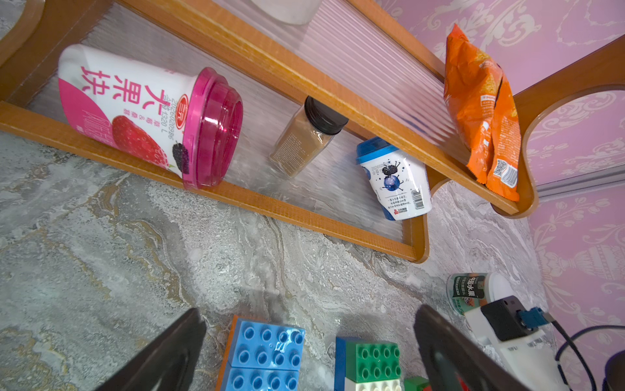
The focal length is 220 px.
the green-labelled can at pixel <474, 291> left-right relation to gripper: Right
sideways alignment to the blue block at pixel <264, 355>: Left 4.0 centimeters
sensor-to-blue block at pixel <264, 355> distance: 19.0 centimeters
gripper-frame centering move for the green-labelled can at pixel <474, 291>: Right 26.4 centimeters, down 20.5 centimeters
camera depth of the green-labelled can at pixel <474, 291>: 35.3 centimeters
